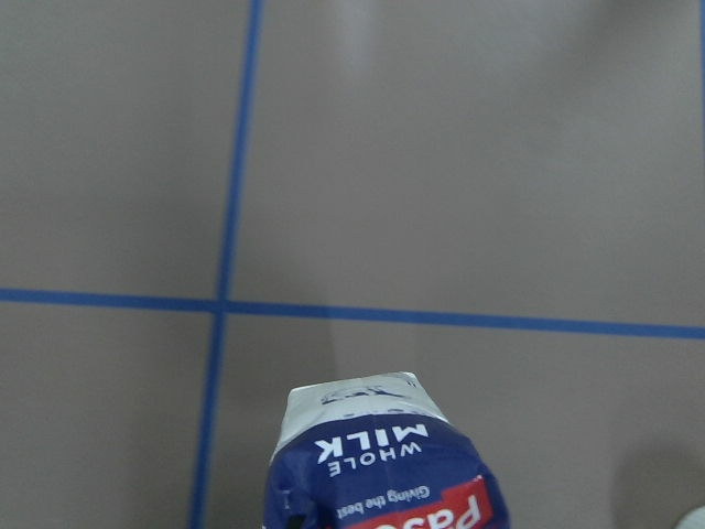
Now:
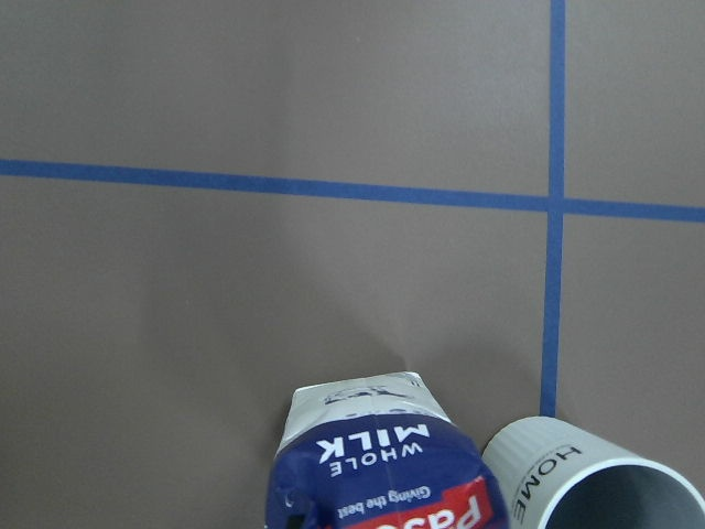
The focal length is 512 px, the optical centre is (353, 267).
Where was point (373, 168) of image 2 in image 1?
[573, 304]
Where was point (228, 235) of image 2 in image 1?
[464, 359]
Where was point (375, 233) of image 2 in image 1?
[576, 356]
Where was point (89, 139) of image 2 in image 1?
[356, 284]
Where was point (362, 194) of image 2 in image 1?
[565, 325]
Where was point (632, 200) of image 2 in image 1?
out of view
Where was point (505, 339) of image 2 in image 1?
[679, 439]
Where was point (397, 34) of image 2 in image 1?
[585, 199]
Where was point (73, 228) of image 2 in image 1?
[346, 355]
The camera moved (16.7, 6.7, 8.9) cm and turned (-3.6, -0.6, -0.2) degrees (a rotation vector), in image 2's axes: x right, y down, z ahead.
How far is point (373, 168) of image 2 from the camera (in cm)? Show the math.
Same point in image 1: (573, 304)
Lens distortion: small
Without the rotation = (573, 304) rotated by (3.6, 0.6, 0.2) degrees = (579, 273)
Shift in x = 579 - 373 = 206 px
Pixels from centre = 579 - 353 = 226 px
Depth = (focal length * move right - pixels from centre * move ahead) / shift = (512 * 16.7 - 226 * 8.9) / 206 = (8550.4 - 2011.4) / 206 = 6539 / 206 = 31.7 cm
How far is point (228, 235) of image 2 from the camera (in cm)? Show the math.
Same point in image 1: (464, 359)
Lens distortion: small
Without the rotation = (464, 359) rotated by (3.6, 0.6, 0.2) degrees = (468, 327)
Shift in x = 468 - 228 = 240 px
Pixels from centre = 468 - 353 = 115 px
Depth = (focal length * move right - pixels from centre * move ahead) / shift = (512 * 16.7 - 115 * 8.9) / 240 = (8550.4 - 1023.5) / 240 = 7526.9 / 240 = 31.4 cm
